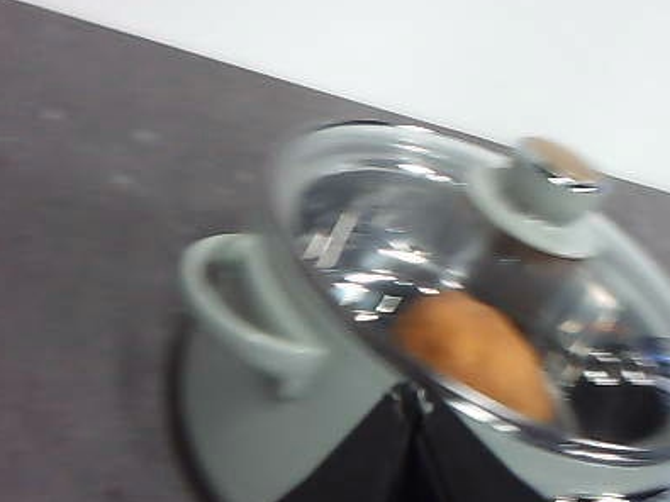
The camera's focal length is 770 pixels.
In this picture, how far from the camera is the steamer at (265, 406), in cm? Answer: 29.9 cm
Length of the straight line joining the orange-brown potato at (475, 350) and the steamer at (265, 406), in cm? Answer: 10.8 cm
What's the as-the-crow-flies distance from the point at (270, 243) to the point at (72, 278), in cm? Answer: 19.2 cm
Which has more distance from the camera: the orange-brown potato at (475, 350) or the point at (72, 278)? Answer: The point at (72, 278)
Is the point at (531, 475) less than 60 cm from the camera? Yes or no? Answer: Yes
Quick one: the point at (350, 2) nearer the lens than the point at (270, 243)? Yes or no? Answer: No
